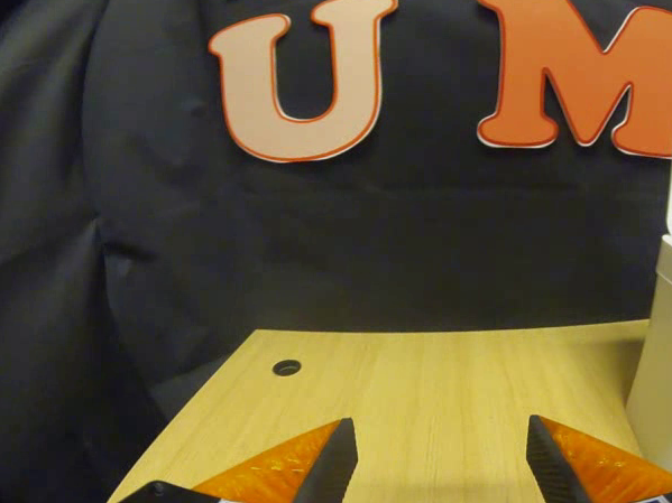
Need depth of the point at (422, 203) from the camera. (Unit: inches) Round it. About 21 inches
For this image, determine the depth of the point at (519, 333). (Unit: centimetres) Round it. About 59 centimetres
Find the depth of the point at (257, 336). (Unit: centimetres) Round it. About 73 centimetres
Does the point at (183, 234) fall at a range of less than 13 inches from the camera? No
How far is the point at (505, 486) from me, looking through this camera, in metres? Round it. About 0.29 metres
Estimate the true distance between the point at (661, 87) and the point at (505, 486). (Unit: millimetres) About 710 millimetres
